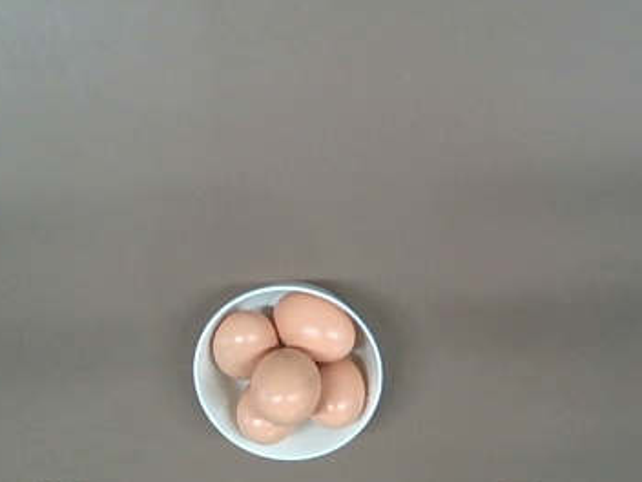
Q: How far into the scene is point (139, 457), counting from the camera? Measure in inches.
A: Point (139, 457) appears at a camera distance of 20.4 in.
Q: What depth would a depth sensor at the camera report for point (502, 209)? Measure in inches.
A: Seen from the camera, point (502, 209) lies at a depth of 18.1 in.
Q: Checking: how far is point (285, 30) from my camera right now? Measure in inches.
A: Relative to the camera, point (285, 30) sits at a depth of 17.4 in.
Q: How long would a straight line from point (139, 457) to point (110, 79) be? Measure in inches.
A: The estimated distance from point (110, 79) to point (139, 457) is 10.6 in.
